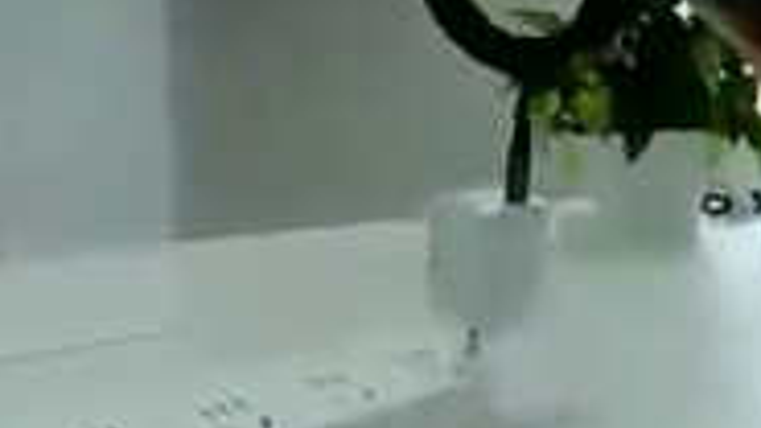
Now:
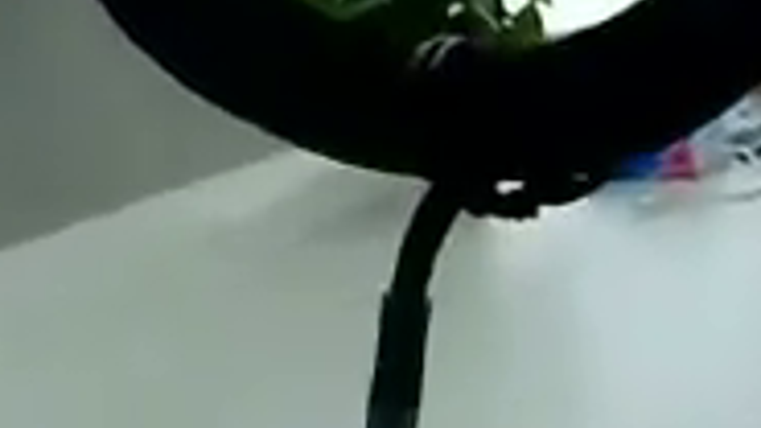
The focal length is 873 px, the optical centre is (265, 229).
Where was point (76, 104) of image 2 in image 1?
[392, 130]
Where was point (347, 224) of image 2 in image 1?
[576, 242]
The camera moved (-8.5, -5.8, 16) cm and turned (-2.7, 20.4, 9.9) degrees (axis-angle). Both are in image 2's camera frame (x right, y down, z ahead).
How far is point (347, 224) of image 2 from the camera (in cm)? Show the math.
Same point in image 1: (576, 242)
Lens distortion: too large to triangulate
Estimated depth ≈ 86.5 cm
